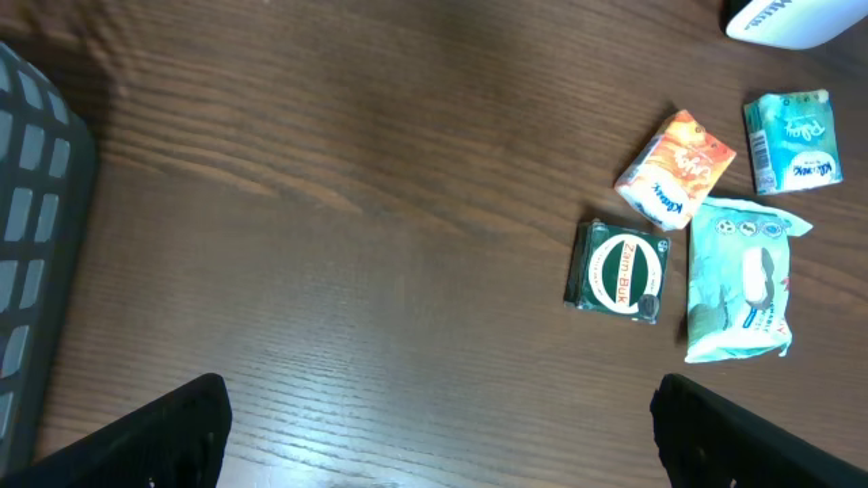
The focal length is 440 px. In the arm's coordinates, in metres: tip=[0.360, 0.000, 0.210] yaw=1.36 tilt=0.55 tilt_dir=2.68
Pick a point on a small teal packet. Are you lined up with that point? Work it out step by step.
Small teal packet: at (790, 140)
Going straight down, the gripper lands at: (387, 315)
Offset right in the image ≈ 0.296 m
Offset up in the image ≈ 0.134 m
Image right, in the arm's axes = (cos(yaw), sin(yaw)) = (cos(1.36), sin(1.36)) = (0.209, 0.978)
Image up, in the arm's axes = (-sin(yaw), cos(yaw)) = (-0.978, 0.209)
Move = offset right × image right + offset up × image up = 0.296 × (0.209, 0.978) + 0.134 × (-0.978, 0.209) = (-0.069, 0.317) m
Goal = tip + move = (0.360, 0.000) + (-0.069, 0.317) = (0.291, 0.317) m
Distance to move = √((-0.069)² + 0.317²) = 0.324 m
Lined up (within 0.02 m)? 0.324 ≥ 0.02, so no
